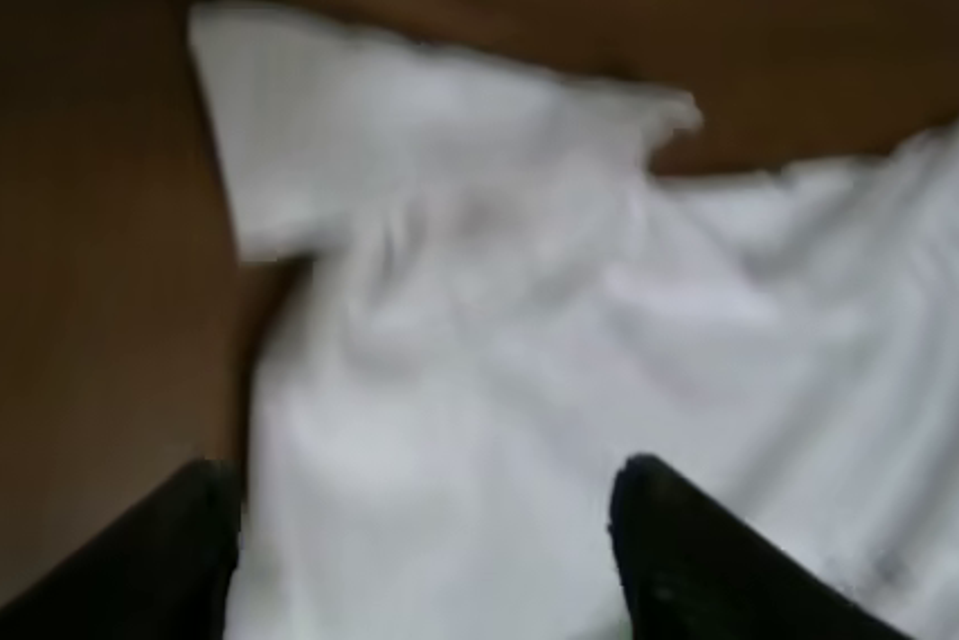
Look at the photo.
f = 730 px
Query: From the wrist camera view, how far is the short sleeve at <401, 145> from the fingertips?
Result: About 161 millimeters from the short sleeve at <401, 145>.
